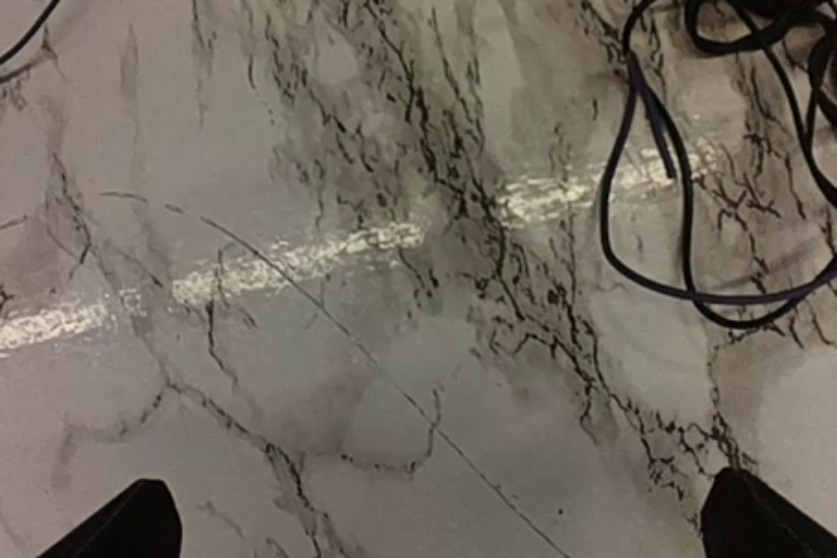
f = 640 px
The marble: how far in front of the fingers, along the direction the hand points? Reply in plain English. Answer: About 6.4 cm.
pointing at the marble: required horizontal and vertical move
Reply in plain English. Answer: Move 4.4 cm to the left and 1.4 cm up.
